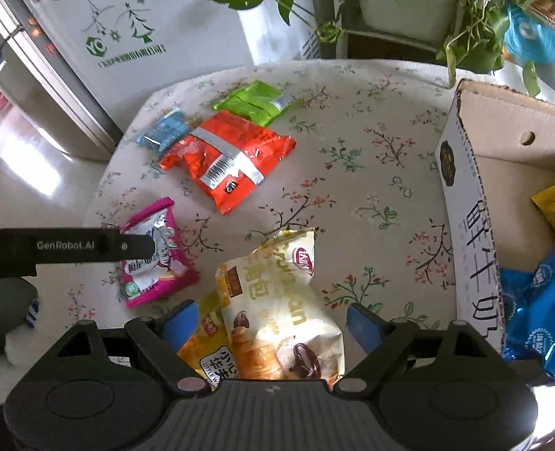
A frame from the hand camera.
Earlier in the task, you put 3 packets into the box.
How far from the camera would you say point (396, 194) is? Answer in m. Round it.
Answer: about 0.21 meters
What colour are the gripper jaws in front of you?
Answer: The gripper jaws are black.
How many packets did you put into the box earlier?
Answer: I put 3 packets into the box.
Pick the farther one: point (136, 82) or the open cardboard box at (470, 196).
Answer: point (136, 82)
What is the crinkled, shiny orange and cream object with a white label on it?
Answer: A wrapped packet
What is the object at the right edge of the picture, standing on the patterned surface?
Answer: It is an open box with some packets inside.
